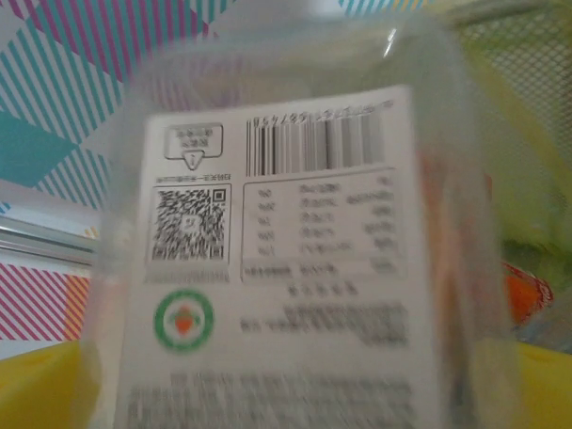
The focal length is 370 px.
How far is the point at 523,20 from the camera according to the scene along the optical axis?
0.420 feet

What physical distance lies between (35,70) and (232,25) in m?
0.155

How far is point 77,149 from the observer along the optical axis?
1.168ft

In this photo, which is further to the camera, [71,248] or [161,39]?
[71,248]

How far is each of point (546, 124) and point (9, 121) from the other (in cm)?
38.5

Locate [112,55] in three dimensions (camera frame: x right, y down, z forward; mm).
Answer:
(-134, -123, 284)

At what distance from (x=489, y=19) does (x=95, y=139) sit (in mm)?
337

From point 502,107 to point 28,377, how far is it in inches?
7.59

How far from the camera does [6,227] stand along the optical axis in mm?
409

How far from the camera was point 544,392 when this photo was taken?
0.068 m

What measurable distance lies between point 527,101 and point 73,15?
0.926 ft

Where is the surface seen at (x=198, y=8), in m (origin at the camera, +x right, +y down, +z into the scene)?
(-0.065, -0.151, 0.270)

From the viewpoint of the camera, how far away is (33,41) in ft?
0.859

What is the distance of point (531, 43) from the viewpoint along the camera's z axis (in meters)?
0.134

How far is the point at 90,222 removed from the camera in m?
0.463

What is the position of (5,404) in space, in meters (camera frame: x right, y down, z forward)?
(-0.048, 0.032, 0.062)

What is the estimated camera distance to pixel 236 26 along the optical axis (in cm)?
28.9

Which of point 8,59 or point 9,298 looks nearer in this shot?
point 8,59

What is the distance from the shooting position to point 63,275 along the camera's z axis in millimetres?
465

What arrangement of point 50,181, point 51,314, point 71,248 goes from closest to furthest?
point 50,181, point 51,314, point 71,248

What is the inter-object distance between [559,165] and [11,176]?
0.453m

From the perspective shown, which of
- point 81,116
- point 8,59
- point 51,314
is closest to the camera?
point 8,59
